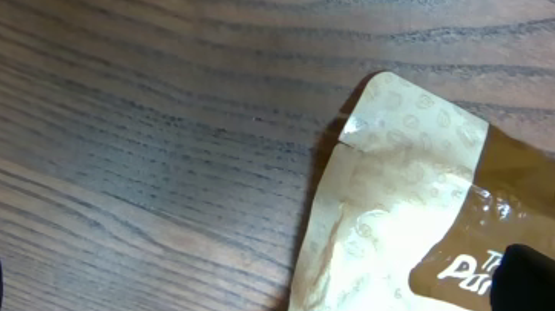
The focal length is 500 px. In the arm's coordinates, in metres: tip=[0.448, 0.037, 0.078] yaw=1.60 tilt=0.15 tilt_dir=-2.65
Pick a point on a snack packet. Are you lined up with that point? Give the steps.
Snack packet: pixel (439, 192)
Spot straight below the gripper: (243, 117)
Error right in the image ~ 0.070 m
Error up in the image ~ -0.025 m
Image right, in the arm's axes = (cos(yaw), sin(yaw)) = (cos(1.60), sin(1.60)) = (-0.029, 1.000)
Image up, in the arm's axes = (-sin(yaw), cos(yaw)) = (-1.000, -0.029)
Move = error right * image right + error up * image up = 0.070 * (-0.029, 1.000) + (-0.025) * (-1.000, -0.029) = (0.023, 0.071) m
Goal = tip + move = (0.448, 0.037) + (0.023, 0.071) = (0.471, 0.108) m
Distance to move = sqrt(0.023**2 + 0.071**2) = 0.075 m
Lined up (within 0.02 m)? 0.075 >= 0.02, so no
